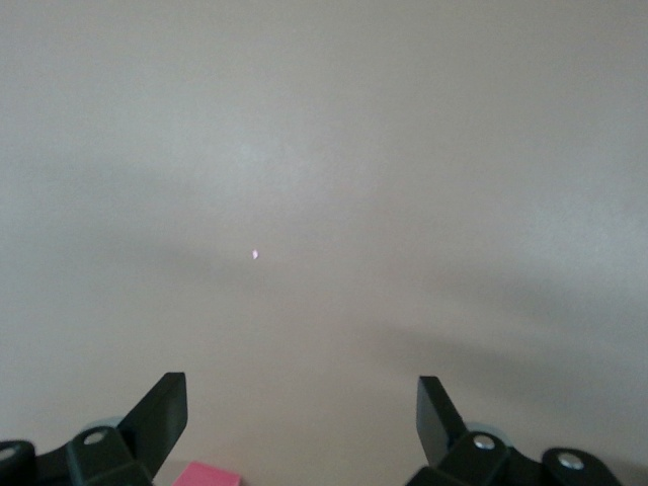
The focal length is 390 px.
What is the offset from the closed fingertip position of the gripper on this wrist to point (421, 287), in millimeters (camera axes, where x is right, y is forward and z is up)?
(105, 231, 22)

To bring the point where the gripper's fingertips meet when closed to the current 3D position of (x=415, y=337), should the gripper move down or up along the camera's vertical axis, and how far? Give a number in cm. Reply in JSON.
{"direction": "down", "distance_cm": 3.0}

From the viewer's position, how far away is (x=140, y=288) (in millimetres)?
438

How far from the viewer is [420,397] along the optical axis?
0.147 metres

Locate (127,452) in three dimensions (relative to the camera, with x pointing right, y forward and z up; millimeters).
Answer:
(-50, 98, -52)

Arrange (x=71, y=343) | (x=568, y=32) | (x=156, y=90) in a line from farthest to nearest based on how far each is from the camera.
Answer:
1. (x=71, y=343)
2. (x=156, y=90)
3. (x=568, y=32)

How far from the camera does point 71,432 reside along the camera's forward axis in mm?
467

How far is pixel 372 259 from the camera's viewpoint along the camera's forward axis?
40.0cm

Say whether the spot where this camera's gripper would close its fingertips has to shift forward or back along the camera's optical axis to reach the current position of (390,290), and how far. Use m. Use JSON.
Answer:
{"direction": "forward", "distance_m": 0.235}

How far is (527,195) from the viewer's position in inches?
14.74

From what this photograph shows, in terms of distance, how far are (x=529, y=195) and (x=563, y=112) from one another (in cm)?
8.2

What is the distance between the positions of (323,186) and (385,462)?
0.298 m

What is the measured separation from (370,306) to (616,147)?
27.4 centimetres

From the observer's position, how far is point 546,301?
1.245 ft

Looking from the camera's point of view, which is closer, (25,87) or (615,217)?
(615,217)

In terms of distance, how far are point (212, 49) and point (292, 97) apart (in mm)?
100

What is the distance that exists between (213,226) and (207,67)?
0.544ft

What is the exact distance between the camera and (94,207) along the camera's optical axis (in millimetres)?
438

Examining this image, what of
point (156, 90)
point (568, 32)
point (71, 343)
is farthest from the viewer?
point (71, 343)

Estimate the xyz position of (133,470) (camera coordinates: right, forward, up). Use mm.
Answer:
(-42, 85, -49)

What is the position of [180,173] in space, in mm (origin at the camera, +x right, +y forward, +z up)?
(-157, 420, 79)

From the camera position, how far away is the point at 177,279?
1.414 feet

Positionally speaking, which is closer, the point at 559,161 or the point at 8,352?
the point at 559,161

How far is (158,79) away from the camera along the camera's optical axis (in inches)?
16.34

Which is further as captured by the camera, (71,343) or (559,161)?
(71,343)

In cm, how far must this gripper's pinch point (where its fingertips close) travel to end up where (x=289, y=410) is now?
28.7

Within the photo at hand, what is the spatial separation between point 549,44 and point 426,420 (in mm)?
376
